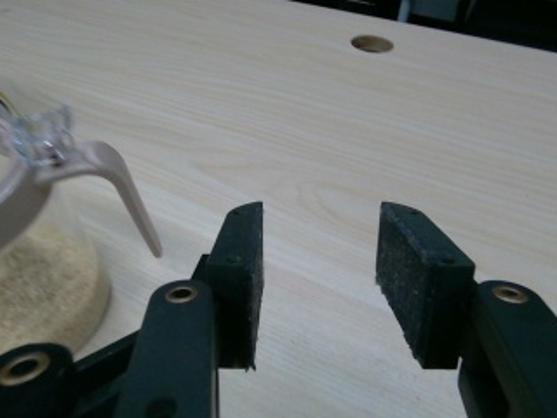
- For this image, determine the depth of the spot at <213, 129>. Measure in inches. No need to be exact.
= 12
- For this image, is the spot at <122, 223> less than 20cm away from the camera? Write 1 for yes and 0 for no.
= 0
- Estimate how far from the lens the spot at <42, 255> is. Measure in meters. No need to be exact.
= 0.18
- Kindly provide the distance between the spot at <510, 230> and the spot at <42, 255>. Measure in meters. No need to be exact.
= 0.27
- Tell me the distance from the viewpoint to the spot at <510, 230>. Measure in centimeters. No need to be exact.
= 24
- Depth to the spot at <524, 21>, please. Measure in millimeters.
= 1035
